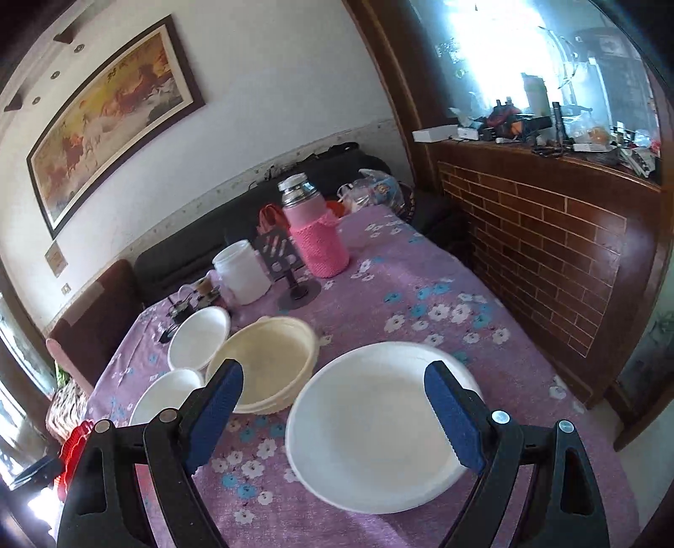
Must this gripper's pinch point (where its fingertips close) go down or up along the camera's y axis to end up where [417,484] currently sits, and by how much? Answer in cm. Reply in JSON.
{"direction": "down", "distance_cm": 10.2}

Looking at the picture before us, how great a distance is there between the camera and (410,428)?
20.3 cm

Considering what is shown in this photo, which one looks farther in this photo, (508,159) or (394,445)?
(508,159)

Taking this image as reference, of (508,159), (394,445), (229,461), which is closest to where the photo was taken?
(394,445)

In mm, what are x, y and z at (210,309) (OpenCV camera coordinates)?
(-209, 31, 409)

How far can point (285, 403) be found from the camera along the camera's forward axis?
0.254 metres

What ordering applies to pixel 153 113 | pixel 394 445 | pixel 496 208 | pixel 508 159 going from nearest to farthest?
pixel 394 445 < pixel 508 159 < pixel 496 208 < pixel 153 113

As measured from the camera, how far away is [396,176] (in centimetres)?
168.8

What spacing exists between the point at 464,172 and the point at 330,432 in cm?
108.5

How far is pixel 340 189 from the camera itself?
1.335 meters

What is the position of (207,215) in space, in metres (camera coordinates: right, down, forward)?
(-0.816, -0.496, 1.502)

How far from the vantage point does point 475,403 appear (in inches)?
2.90

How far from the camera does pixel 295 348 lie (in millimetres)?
333

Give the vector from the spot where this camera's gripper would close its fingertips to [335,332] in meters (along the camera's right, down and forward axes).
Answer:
(0.003, 0.019, 0.220)

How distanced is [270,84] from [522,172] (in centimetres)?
156.5

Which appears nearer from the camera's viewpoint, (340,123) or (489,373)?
(489,373)

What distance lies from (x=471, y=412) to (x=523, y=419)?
0.160 metres

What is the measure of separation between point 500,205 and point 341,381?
2.969 ft

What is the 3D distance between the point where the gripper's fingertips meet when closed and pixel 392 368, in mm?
121

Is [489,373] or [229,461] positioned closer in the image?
[489,373]

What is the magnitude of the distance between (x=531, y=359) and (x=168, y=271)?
6.075 feet

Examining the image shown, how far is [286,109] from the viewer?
1.380 meters

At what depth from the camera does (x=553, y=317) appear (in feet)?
2.239

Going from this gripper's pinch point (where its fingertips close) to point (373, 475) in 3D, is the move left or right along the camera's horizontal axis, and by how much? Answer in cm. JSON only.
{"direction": "right", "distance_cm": 3.2}

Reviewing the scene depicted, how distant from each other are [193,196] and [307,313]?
1621mm

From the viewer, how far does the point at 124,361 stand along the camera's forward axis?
1.670ft

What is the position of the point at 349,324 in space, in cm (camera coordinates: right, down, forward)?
(2.2, 4.5, 35.1)
